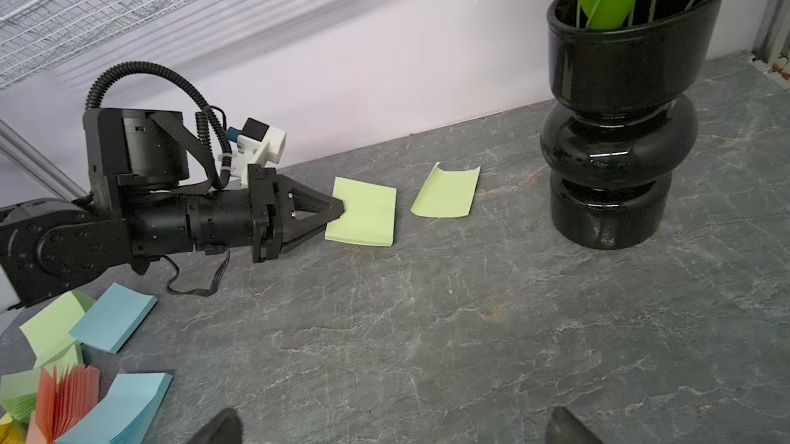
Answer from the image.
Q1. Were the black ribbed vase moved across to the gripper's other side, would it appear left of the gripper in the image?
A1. yes

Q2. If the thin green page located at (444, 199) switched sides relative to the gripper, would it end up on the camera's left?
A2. yes

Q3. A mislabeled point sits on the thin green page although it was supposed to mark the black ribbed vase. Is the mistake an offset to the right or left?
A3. left

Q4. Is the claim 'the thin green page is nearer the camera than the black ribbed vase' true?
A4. no

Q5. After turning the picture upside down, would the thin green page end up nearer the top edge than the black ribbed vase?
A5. yes

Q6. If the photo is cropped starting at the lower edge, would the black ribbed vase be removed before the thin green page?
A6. no

